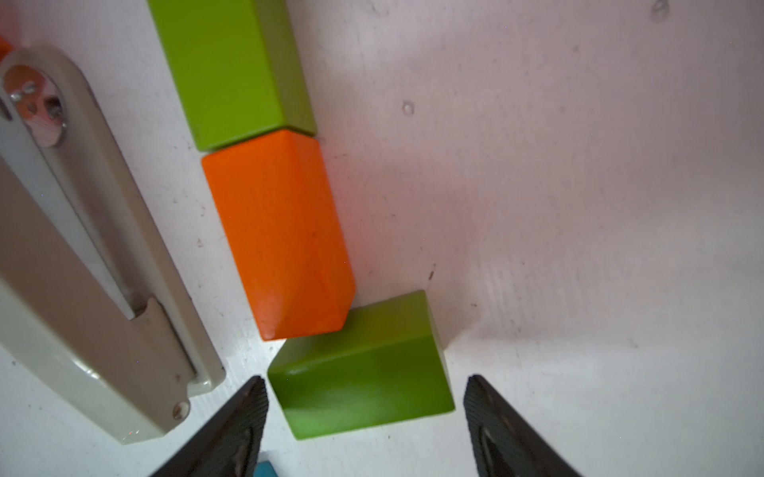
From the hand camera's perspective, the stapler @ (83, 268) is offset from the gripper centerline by 36 millimeters up.
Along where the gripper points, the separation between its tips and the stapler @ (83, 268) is 17 millimeters.
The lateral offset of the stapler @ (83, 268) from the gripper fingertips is 103 millimeters to the left.
